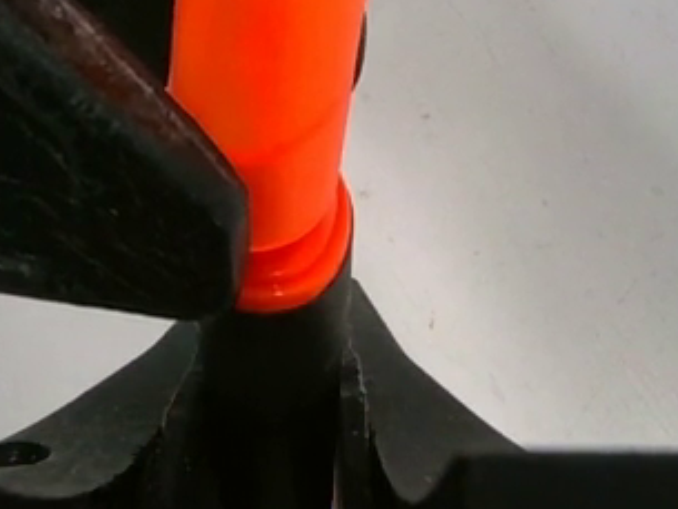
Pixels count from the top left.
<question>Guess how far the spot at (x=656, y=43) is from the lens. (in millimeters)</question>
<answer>366</answer>
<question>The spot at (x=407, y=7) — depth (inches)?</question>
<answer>16.2</answer>
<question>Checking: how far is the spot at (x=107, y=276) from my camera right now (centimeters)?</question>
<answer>6.8</answer>
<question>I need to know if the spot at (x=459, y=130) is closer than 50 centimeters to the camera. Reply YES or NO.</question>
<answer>YES</answer>
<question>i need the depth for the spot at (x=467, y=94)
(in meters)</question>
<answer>0.385</answer>
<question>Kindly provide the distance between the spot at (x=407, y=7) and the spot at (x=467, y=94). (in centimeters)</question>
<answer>5.8</answer>
